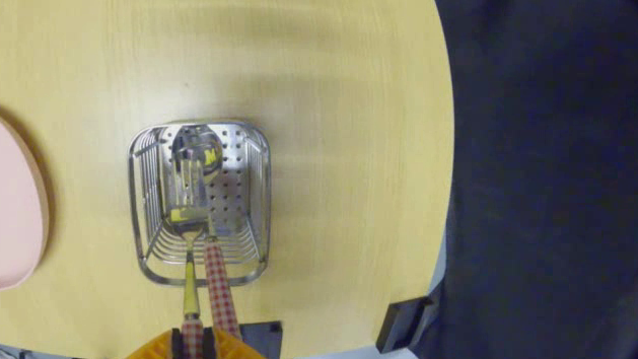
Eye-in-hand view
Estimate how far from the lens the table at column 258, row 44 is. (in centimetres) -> 25.5 cm
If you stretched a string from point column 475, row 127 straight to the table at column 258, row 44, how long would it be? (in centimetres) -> 83.0 cm
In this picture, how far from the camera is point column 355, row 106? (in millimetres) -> 292 mm
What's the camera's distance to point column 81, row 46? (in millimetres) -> 205 mm
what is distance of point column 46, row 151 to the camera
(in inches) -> 8.3 in
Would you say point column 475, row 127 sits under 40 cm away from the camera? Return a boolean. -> false
